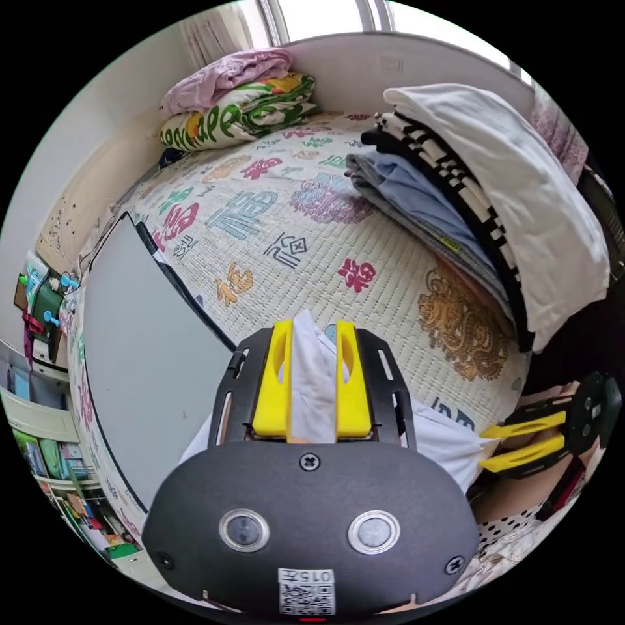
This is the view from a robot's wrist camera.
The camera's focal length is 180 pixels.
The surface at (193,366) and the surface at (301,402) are 220 millimeters apart.
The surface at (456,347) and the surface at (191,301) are 559 millimeters apart.
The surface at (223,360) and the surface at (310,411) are 175 millimeters apart.
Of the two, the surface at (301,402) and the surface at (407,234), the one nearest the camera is the surface at (301,402).
